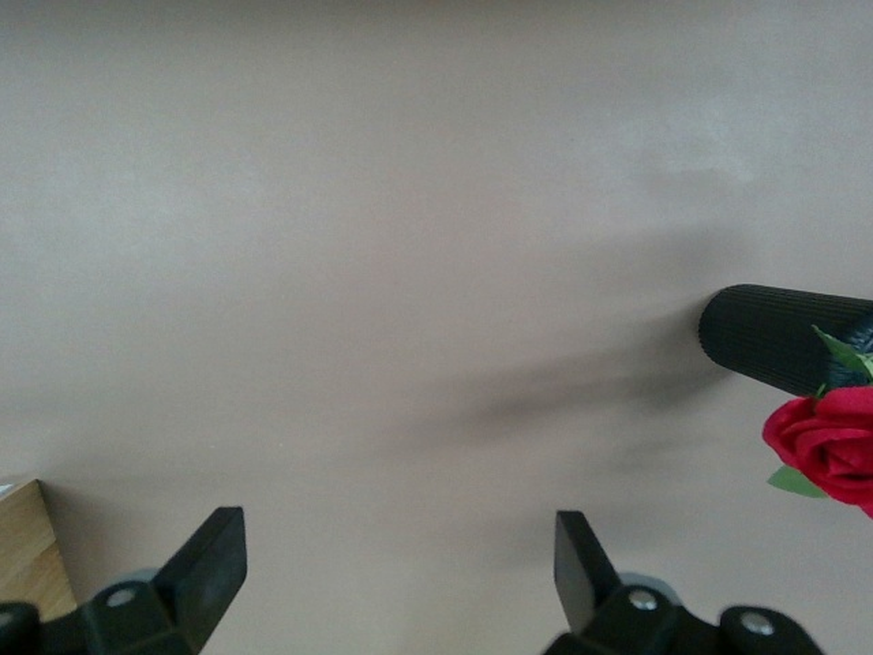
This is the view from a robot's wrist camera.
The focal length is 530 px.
Query: Relative to where the hand is now, is the red rose @ (823,437) left or right?
a) right
b) left
Result: a
Query: How far in front of the end effector tip, along its axis, is the red rose @ (823,437)?
a) 83 mm
b) 172 mm
Result: a
